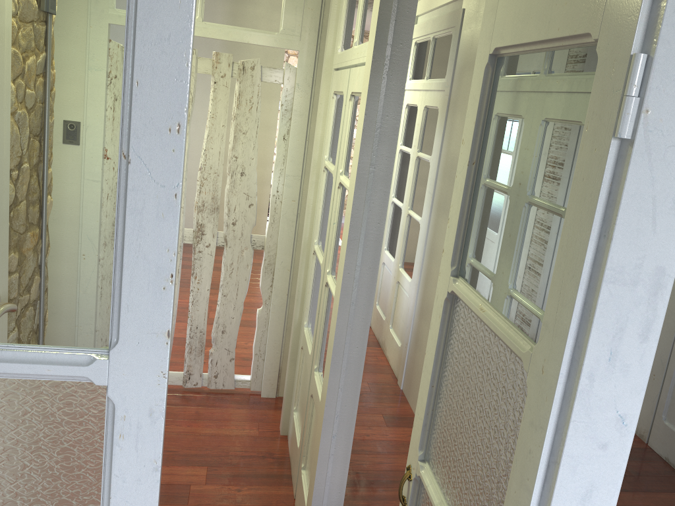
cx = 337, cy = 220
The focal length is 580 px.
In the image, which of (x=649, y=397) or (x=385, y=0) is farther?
(x=649, y=397)

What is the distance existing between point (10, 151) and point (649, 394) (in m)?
4.20

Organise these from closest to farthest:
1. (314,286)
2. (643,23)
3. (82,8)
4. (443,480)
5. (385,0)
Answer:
(82,8) → (643,23) → (443,480) → (385,0) → (314,286)

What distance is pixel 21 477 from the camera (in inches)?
27.9

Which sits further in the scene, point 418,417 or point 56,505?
point 418,417

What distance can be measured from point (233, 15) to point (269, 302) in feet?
13.5

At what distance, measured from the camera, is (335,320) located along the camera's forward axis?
2.02 m

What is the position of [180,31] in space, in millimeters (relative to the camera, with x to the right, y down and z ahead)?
(-164, -198, 610)

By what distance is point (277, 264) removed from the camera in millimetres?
3600

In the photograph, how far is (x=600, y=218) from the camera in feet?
2.45

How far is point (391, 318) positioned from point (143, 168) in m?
4.09

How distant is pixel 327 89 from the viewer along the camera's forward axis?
2.99 meters

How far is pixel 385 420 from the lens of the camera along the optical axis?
3703 mm

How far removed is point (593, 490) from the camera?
2.65 feet

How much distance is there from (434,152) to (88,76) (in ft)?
11.3

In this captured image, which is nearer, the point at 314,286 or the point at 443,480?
the point at 443,480

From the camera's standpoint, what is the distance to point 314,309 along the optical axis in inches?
128

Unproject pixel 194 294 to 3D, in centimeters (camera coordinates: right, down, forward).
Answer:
(-88, 46, 362)

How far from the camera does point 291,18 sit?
3.30 meters

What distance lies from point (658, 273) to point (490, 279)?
34 centimetres

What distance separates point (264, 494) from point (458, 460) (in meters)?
2.05

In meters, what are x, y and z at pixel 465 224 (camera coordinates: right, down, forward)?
(0.26, 0.01, 1.19)

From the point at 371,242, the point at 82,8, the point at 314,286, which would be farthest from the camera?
the point at 314,286
